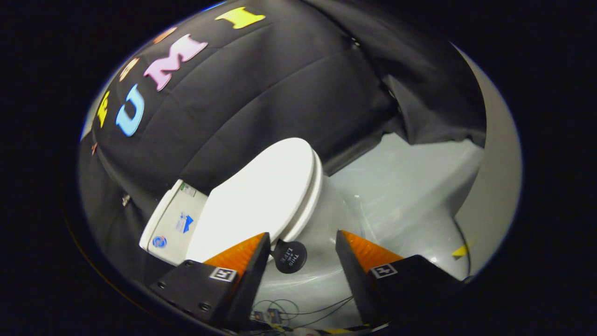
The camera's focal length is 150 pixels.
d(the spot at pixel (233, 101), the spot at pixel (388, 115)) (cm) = 83.4
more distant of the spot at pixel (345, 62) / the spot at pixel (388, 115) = spot at pixel (388, 115)
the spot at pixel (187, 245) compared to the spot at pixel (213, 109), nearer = spot at pixel (187, 245)
